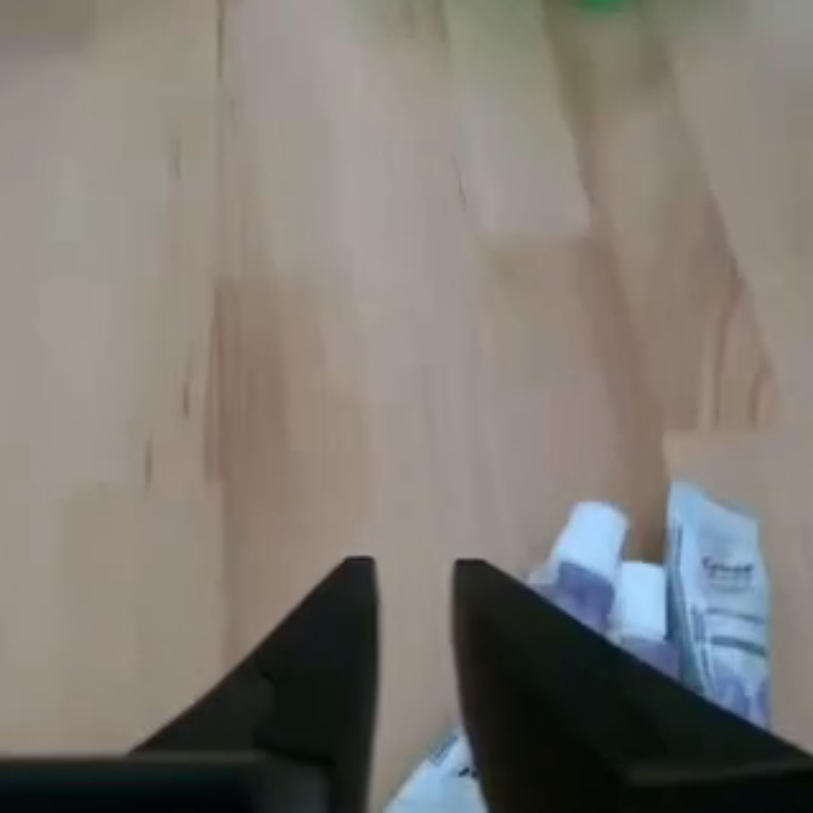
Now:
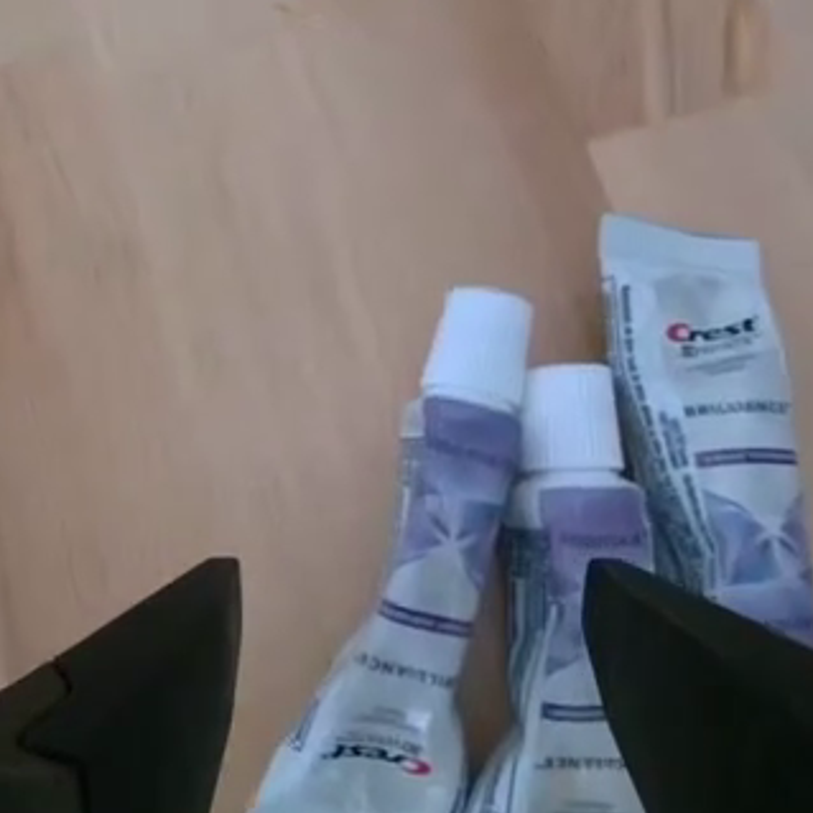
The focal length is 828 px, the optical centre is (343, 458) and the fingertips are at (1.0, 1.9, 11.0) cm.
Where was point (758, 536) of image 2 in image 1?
[743, 694]
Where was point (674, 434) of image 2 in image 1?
[699, 622]
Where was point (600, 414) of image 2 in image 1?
[658, 599]
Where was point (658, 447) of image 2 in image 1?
[688, 627]
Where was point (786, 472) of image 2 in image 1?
[761, 661]
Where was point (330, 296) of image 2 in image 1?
[488, 482]
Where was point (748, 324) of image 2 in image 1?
[747, 568]
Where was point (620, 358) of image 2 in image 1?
[671, 568]
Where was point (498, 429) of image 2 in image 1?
[602, 593]
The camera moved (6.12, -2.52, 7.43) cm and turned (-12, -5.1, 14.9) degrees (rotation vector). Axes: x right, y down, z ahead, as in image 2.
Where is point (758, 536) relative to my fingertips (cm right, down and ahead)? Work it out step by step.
Same point in image 1: (743, 694)
Lens distortion: small
Without the rotation = (743, 694) rotated by (12, 5.1, -14.9) degrees = (853, 402)
Shift in y = 402 - 536 = -134 px
Pixels from centre = 402 - 458 = -56 px
Depth = (focal length × move down - pixels from centre × move ahead) / shift = (828 × (-2.52) - (-56) × 7.43) / (-134) = (-2086.56 - (-416.08)) / (-134) = -1670.48 / (-134) = 12.5 cm
Right of the camera = (x - centre x) × depth / focal length = (758 - 343) × 12.5 / 828 = 6.3 cm
Down from the camera = (y - centre y) × depth / focal length = (536 - 458) × 12.5 / 828 = 1.2 cm
From the fingertips = (right, down, depth) - fingertips = (6.3, 1.2, 12.5) - (1.0, 1.9, 11.0) = (5.3, -0.7, 1.5) cm
Between the fingers? no
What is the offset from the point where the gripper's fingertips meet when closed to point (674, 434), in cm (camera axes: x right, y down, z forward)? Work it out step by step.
Same point in image 1: (699, 622)
Lens distortion: small
Without the rotation = (699, 622) rotated by (12, 5.1, -14.9) degrees = (795, 342)
Shift in x = 795 - 674 = 121 px
Pixels from centre = 795 - 343 = 452 px
Depth = (focal length × move right - pixels from centre × move ahead) / shift = (828 × 6.12 - 452 × 7.43) / 121 = (5067.36 - 3358.36) / 121 = 1709 / 121 = 14.1 cm
Right of the camera = (x - centre x) × depth / focal length = (674 - 343) × 14.1 / 828 = 5.6 cm
Down from the camera = (y - centre y) × depth / focal length = (434 - 458) × 14.1 / 828 = -0.4 cm
From the fingertips = (right, down, depth) - fingertips = (5.6, -0.4, 14.1) - (1.0, 1.9, 11.0) = (4.6, -2.3, 3.1) cm
Between the fingers? no
